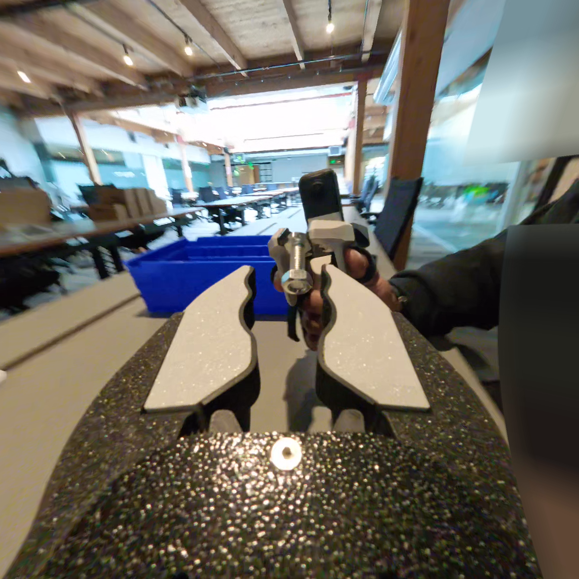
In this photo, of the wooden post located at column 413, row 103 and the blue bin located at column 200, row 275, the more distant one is the wooden post.
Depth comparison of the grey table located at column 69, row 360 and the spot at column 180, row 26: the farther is the spot at column 180, row 26.
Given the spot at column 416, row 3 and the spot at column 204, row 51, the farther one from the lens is the spot at column 204, row 51.
